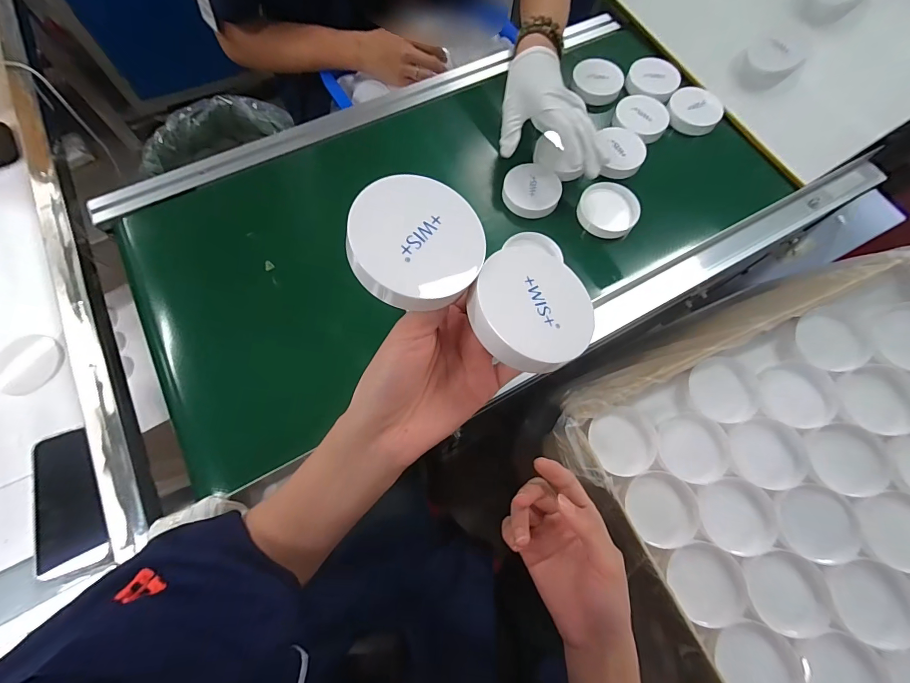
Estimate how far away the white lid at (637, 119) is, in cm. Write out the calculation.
Edge pixels: (618, 102), (665, 130)
Actual size ≈ 8.1 cm
Size in the image = √((665 - 618)² + (130 - 102)²) = 55 px
Focal length ≈ 380 px
Depth = focal length · actual size / size in the image = 380 · 8.1 / 55 = 56.0 cm
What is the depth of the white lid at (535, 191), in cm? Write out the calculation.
Edge pixels: (502, 191), (562, 191)
Actual size ≈ 8.3 cm
Size in the image = 562 - 502 = 60 px
Depth = focal length · actual size / size in the image = 380 · 8.3 / 60 = 52.6 cm
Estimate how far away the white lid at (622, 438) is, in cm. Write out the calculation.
Edge pixels: (623, 407), (623, 477)
Actual size ≈ 8.1 cm
Size in the image = 477 - 407 = 70 px
Depth = focal length · actual size / size in the image = 380 · 8.1 / 70 = 44.0 cm
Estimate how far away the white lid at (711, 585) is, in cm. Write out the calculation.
Edge pixels: (706, 542), (706, 628)
Actual size ≈ 8.8 cm
Size in the image = 628 - 542 = 86 px
Depth = focal length · actual size / size in the image = 380 · 8.8 / 86 = 38.9 cm
